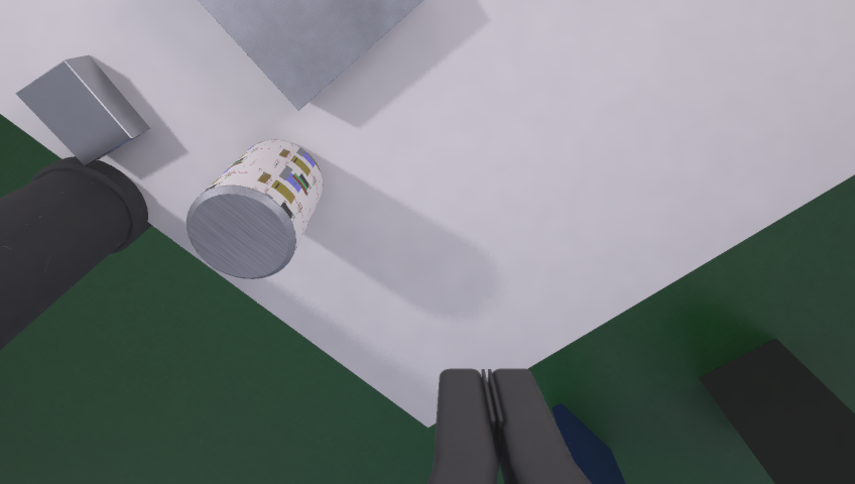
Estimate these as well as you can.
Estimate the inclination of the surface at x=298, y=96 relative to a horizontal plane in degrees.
0°

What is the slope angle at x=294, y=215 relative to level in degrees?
90°

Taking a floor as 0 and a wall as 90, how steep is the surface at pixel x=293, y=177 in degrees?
90°

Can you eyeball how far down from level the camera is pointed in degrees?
60°

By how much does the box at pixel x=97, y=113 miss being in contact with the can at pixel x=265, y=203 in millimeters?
76 mm

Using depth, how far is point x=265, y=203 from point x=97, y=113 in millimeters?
170 mm

